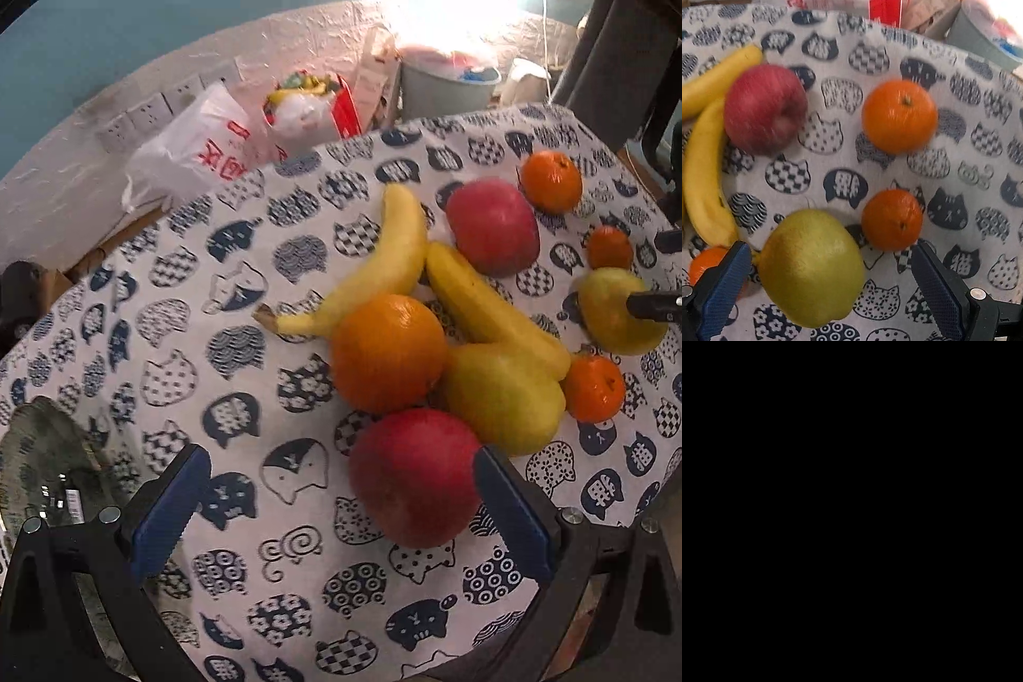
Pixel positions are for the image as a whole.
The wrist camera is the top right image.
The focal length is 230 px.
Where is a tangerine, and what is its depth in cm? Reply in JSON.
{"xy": [892, 220], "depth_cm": 15.4}
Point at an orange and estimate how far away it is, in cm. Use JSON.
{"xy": [899, 115], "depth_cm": 16.0}
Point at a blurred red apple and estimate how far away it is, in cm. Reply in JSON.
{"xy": [765, 110], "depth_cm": 14.7}
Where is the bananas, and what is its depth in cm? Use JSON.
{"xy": [701, 175], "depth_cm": 16.4}
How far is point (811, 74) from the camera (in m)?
0.206
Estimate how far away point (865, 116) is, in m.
0.179
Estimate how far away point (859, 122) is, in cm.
21.0
